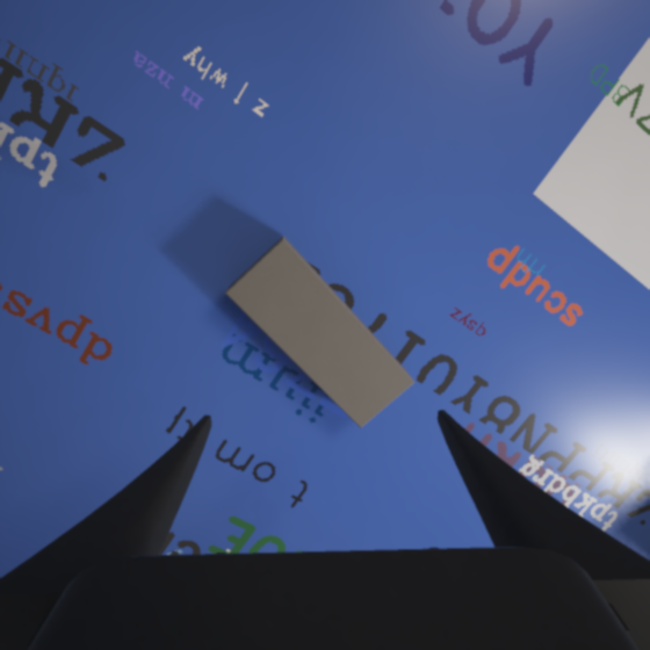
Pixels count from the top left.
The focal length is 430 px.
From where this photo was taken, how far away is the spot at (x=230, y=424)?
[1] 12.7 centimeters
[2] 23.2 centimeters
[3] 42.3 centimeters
2
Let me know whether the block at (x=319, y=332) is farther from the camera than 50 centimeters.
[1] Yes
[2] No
2
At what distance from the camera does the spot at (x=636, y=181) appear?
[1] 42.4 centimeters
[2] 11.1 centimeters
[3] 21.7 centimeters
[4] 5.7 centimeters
3
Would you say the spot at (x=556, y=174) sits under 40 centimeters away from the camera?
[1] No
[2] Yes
2
